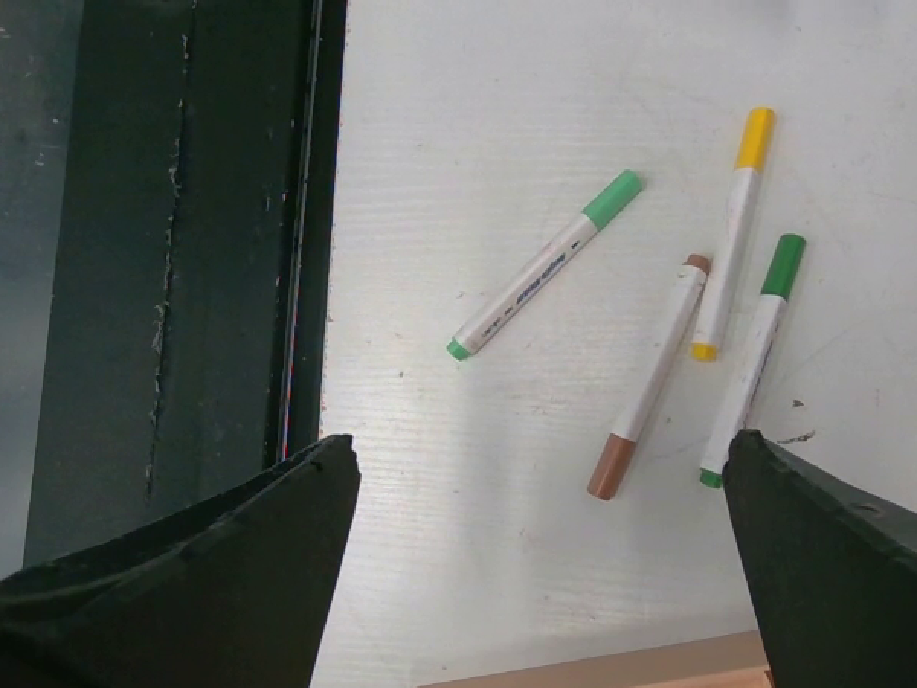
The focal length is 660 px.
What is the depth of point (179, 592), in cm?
7.7
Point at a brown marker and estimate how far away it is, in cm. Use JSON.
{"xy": [618, 450], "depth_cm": 30.6}
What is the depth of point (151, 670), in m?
0.07
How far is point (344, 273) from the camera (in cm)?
33.5
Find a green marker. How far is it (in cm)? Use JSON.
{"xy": [623, 189], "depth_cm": 31.7}
